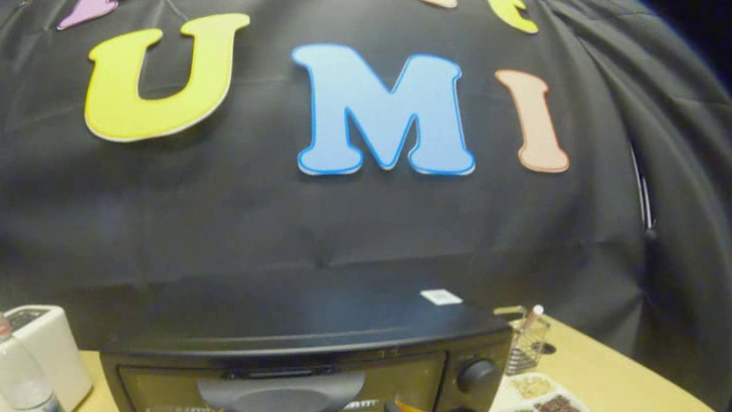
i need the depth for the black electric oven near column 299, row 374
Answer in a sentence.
The black electric oven near column 299, row 374 lies at roughly 0.173 m from the camera.
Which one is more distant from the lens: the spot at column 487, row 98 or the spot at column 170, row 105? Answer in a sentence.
Ranking the spot at column 487, row 98 and the spot at column 170, row 105 by depth, the farther comes out as the spot at column 487, row 98.
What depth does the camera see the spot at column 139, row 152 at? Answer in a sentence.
The spot at column 139, row 152 sits 0.484 m from the camera.
